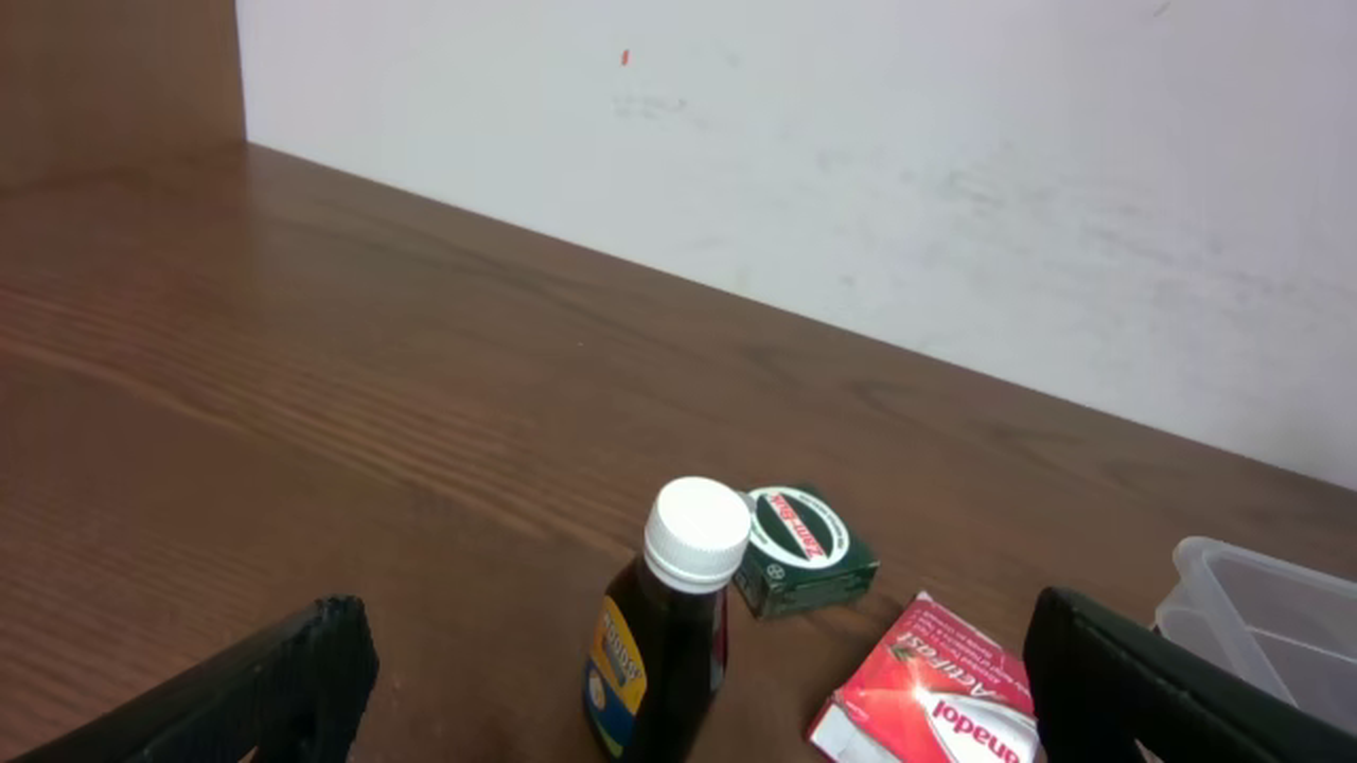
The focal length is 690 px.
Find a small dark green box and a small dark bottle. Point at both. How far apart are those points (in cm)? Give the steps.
Small dark green box: pixel (808, 569), depth ≈ 31.4 cm
Small dark bottle: pixel (658, 647), depth ≈ 20.8 cm
Gap across the image ≈ 6.5 cm
Depth gap = 31.4 − 20.8 = 10.6 cm
Distance = √(gap across the image² + depth gap²) = √(6.5² + 10.6²) = 12.4 cm
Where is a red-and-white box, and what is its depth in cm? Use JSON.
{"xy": [929, 706], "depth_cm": 25.5}
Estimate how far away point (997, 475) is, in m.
0.47
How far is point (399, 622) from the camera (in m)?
0.27
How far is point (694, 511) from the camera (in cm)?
19.8
